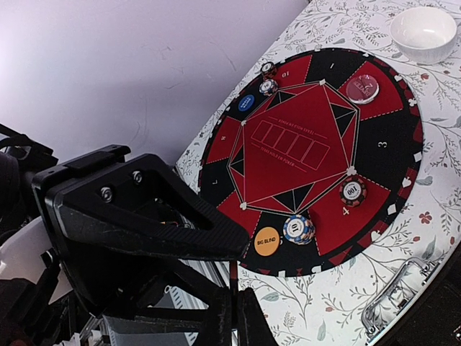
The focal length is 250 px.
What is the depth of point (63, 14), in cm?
41.3
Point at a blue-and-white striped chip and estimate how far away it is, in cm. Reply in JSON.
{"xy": [299, 229], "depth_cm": 33.2}
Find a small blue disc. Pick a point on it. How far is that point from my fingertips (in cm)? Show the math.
Where the fingertips would meet: pixel (234, 297), depth ≈ 9.3 cm
Small blue disc: pixel (246, 103), depth ≈ 58.2 cm
Forward = object depth - fingertip depth = 58.2 - 9.3 = 48.9 cm
Right of the fingertips ≈ 3.5 cm
Down from the fingertips ≈ -21.8 cm
Straight-line distance = sqrt(forward^2 + right^2 + down^2) = sqrt(48.9^2 + 3.5^2 + (-21.8)^2) = 53.7 cm
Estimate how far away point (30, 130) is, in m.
0.52
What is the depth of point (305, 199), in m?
0.37
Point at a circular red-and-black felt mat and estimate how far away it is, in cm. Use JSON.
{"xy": [288, 144], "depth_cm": 44.4}
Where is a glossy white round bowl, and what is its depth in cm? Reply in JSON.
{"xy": [424, 32], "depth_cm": 28.4}
